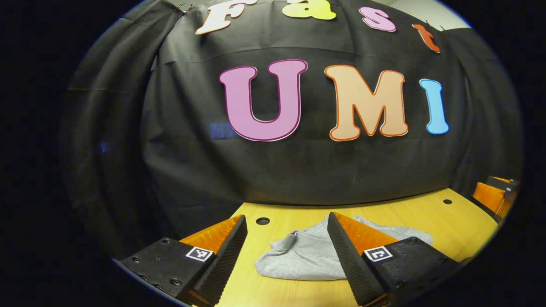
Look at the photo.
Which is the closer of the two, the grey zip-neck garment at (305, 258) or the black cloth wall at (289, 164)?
The grey zip-neck garment is closest.
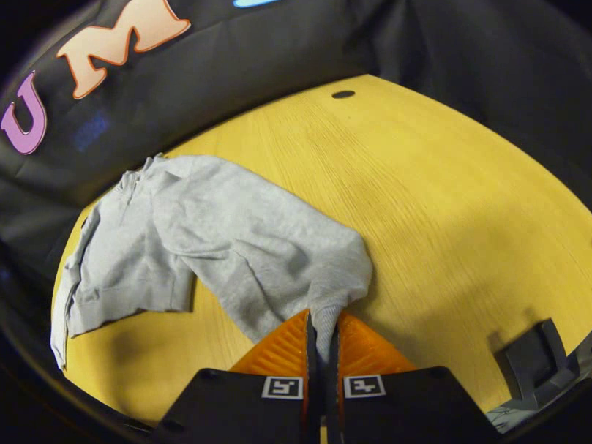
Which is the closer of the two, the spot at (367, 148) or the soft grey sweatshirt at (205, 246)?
The soft grey sweatshirt at (205, 246) is closest.
